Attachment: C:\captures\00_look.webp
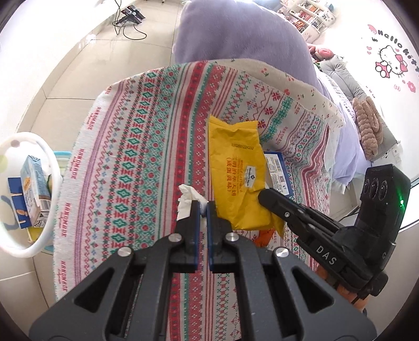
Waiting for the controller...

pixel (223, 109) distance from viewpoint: 23.8 cm
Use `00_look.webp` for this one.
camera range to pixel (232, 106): 23.3 cm
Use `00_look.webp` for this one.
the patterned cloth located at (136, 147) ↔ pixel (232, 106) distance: 15.2 cm
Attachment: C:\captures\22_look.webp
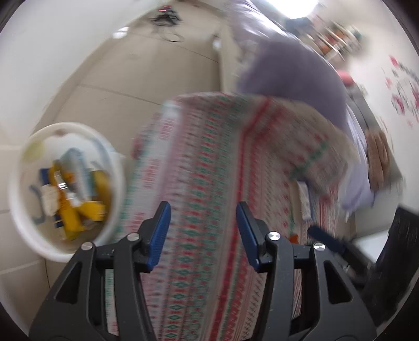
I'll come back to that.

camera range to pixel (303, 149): 27.7 cm
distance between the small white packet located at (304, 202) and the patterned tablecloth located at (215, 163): 21.4 cm
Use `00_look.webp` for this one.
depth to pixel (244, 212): 17.7 cm
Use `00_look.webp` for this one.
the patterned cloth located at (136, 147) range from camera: 19.5 cm
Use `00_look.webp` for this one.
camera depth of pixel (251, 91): 21.5 cm
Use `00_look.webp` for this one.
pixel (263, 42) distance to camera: 16.9 cm
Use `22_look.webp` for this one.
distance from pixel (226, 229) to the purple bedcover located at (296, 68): 26.2 cm
